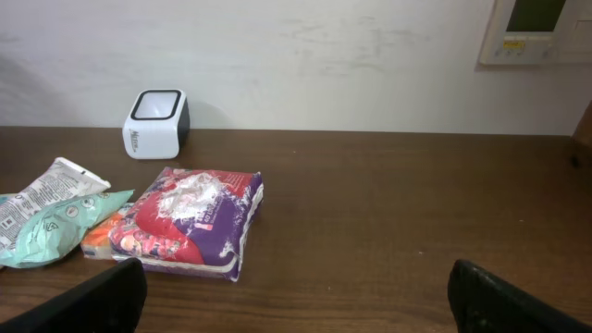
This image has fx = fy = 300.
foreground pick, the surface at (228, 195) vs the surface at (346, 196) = The surface at (228, 195).
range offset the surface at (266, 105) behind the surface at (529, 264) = 283 millimeters.
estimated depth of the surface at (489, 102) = 579 millimeters.
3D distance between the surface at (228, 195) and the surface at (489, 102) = 544 millimeters.
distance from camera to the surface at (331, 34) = 528 millimeters.
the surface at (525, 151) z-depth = 551 millimeters.
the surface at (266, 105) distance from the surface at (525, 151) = 496 millimeters.
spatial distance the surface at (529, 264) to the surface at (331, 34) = 438 millimeters.
